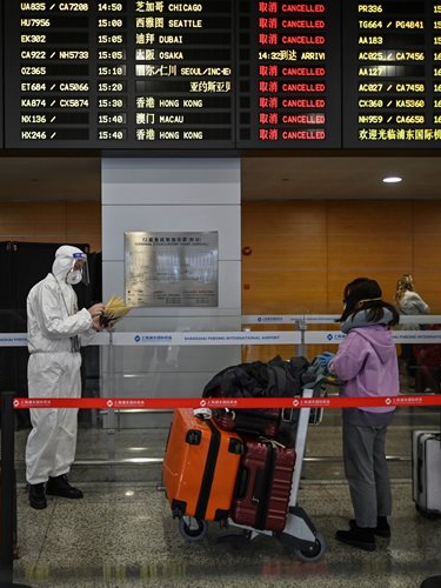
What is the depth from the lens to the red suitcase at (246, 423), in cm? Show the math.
Edges: (211, 417), (281, 419)
Real size parallel to the image plane ≈ 36.2 cm
Apparent size = sqrt((281 - 211)^2 + (419 - 417)^2) = 70 px
Focal length ≈ 670 px
Depth = focal length * real size / apparent size = 670 * 36.2 / 70 = 346.5 cm
